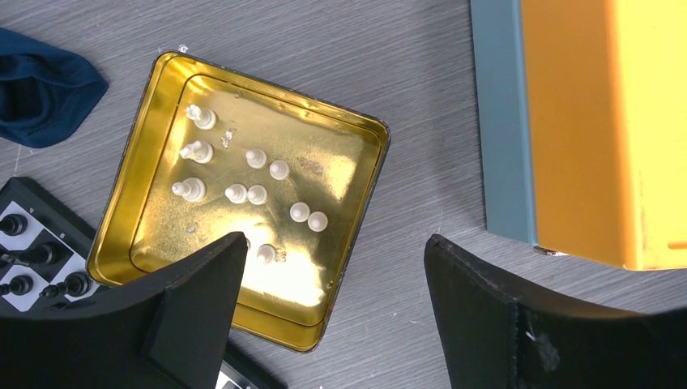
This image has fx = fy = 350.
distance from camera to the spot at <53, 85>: 27.6 centimeters
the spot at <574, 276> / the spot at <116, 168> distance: 39.3 centimeters
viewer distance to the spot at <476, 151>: 28.9 centimeters
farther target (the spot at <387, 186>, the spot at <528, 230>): The spot at <387, 186>
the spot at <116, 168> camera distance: 29.0 centimeters
